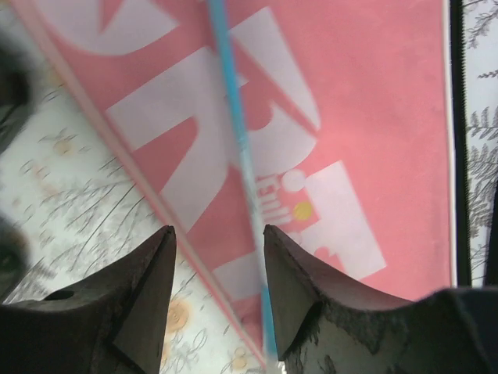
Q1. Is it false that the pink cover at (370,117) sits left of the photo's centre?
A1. yes

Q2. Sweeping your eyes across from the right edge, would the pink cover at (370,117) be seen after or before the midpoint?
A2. before

